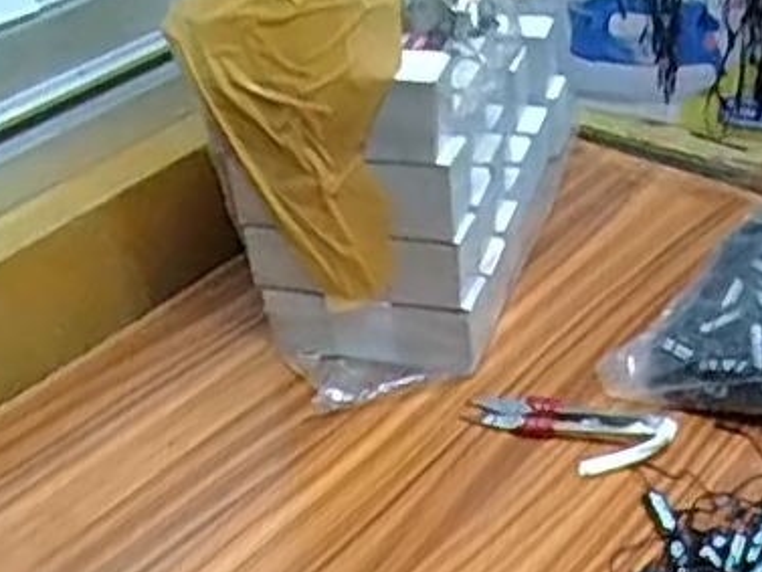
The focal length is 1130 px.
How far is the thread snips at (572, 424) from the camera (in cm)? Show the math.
Opposite edges: (466, 417), (669, 444)
Actual size ~ 10.5 cm
Size in pixels = sqrt((669 - 466)**2 + (444 - 417)**2) = 205 px
Distance = focal length * actual size / size in pixels = 1130 * 10.5 / 205 = 57.9 cm
